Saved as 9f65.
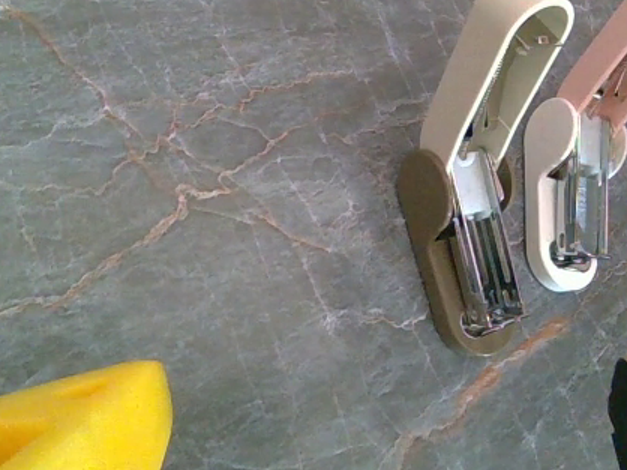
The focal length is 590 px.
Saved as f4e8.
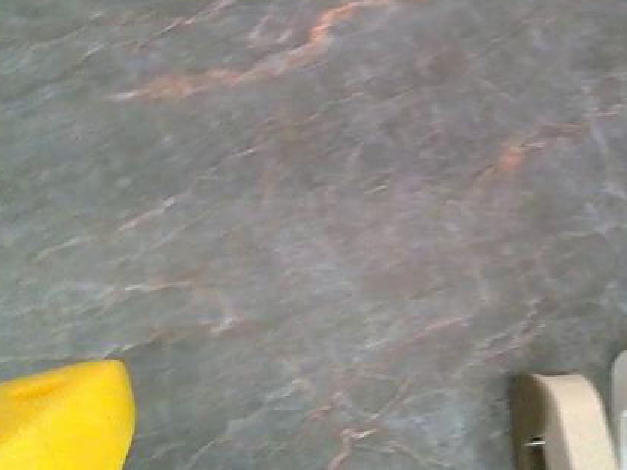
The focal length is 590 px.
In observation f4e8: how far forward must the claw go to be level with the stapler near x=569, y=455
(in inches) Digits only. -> 3.5
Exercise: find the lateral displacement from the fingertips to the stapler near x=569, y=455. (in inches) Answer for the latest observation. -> 2.8 to the right
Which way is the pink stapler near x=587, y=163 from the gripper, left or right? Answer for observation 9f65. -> right
